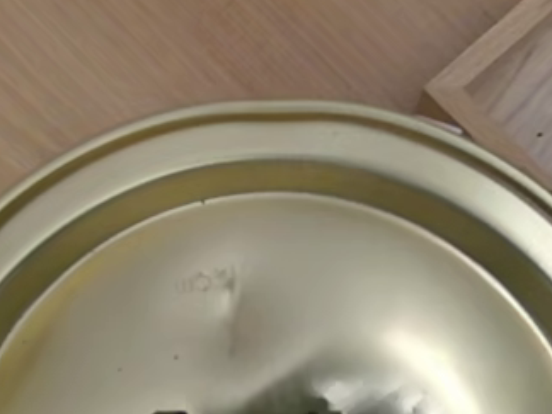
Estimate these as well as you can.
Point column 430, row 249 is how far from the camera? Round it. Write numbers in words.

five inches

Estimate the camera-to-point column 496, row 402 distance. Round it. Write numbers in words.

five inches

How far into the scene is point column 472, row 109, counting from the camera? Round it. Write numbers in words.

seven inches

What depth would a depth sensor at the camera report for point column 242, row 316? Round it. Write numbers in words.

five inches

